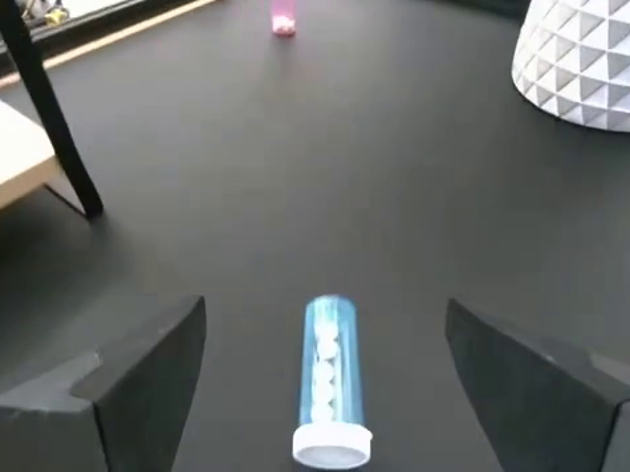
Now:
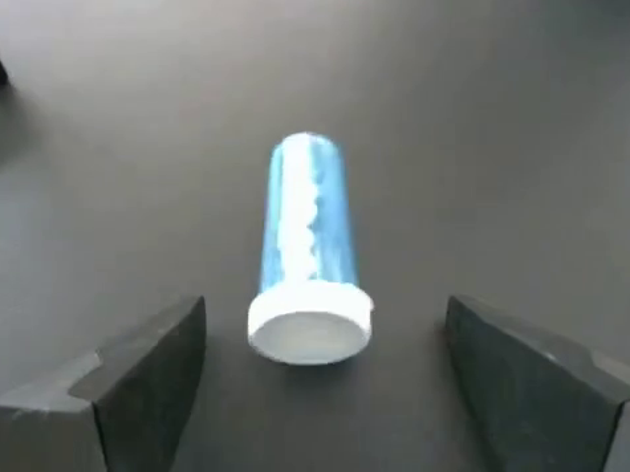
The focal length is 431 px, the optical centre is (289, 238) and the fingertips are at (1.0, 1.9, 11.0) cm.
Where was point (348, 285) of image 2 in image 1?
[357, 426]
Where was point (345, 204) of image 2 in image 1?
[357, 357]
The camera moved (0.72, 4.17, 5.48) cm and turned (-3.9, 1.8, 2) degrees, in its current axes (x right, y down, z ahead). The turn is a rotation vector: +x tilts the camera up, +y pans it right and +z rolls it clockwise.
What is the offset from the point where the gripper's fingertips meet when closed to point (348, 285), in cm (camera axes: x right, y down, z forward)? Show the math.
In image 1: (357, 426)
Lens distortion: small
Corrected for the turn = (357, 426) rotated by (3.9, -1.8, -2) degrees = (347, 389)
Shift in y = 389 - 285 = 104 px
Pixels from centre = 389 - 238 = 151 px
Depth = (focal length · move down - pixels from centre · move ahead) / shift = (431 · 4.17 - 151 · 5.48) / 104 = (1797.27 - 827.48) / 104 = 969.79 / 104 = 9.3 cm
Right of the camera = (x - centre x) · depth / focal length = (348 - 289) · 9.3 / 431 = 1.3 cm
Down from the camera = (y - centre y) · depth / focal length = (285 - 238) · 9.3 / 431 = 1.0 cm
From the fingertips = (right, down, depth) - fingertips = (1.3, 1.0, 9.3) - (1.0, 1.9, 11.0) = (0.3, -0.9, -1.7) cm
Is that point where the fingertips would close? maybe
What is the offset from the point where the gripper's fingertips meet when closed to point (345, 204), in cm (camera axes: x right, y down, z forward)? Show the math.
In image 1: (357, 357)
Lens distortion: small
Corrected for the turn = (357, 357) rotated by (3.9, -1.8, -2) degrees = (346, 323)
Shift in y = 323 - 204 = 119 px
Pixels from centre = 323 - 238 = 85 px
Depth = (focal length · move down - pixels from centre · move ahead) / shift = (431 · 4.17 - 85 · 5.48) / 119 = (1797.27 - 465.8) / 119 = 1331.47 / 119 = 11.2 cm
Right of the camera = (x - centre x) · depth / focal length = (345 - 289) · 11.2 / 431 = 1.5 cm
Down from the camera = (y - centre y) · depth / focal length = (204 - 238) · 11.2 / 431 = -0.9 cm
From the fingertips = (right, down, depth) - fingertips = (1.5, -0.9, 11.2) - (1.0, 1.9, 11.0) = (0.5, -2.8, 0.2) cm
Is that point where the fingertips would close? no
